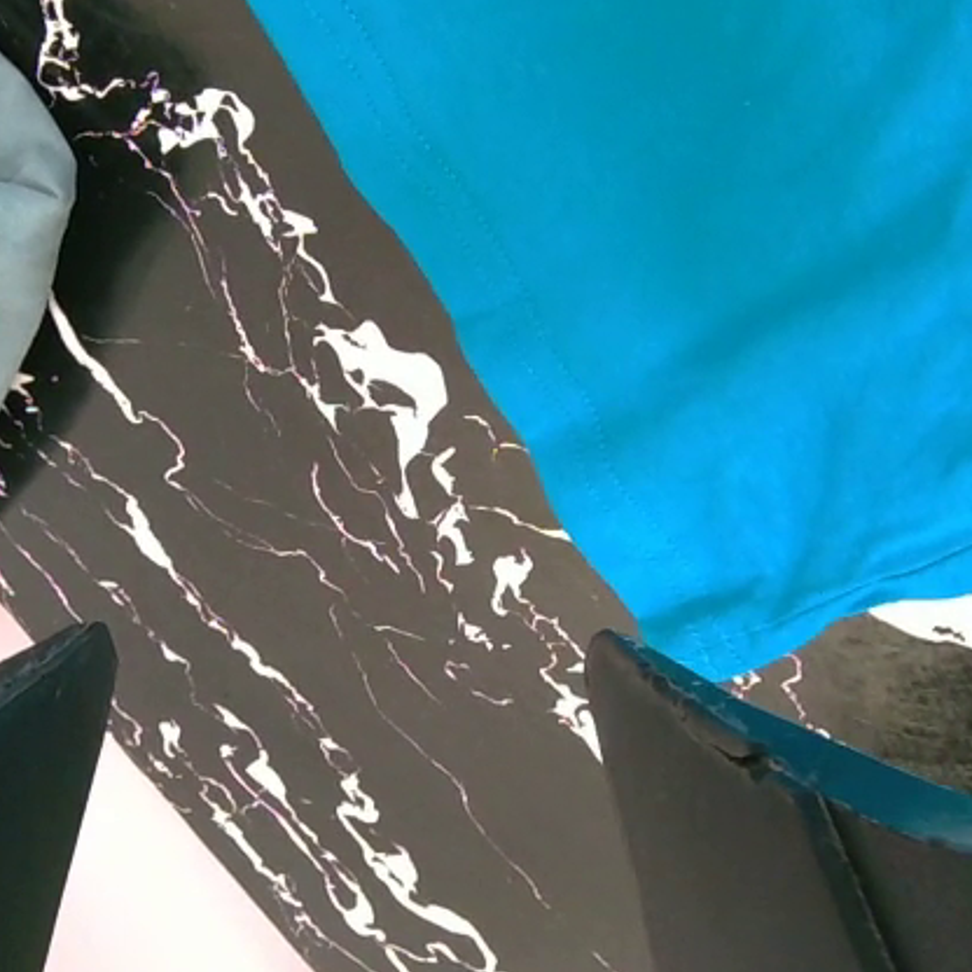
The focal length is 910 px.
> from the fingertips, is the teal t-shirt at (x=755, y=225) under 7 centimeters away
No
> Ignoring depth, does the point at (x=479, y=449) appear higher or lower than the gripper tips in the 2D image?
Higher
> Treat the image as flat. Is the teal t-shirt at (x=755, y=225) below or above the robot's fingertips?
Above
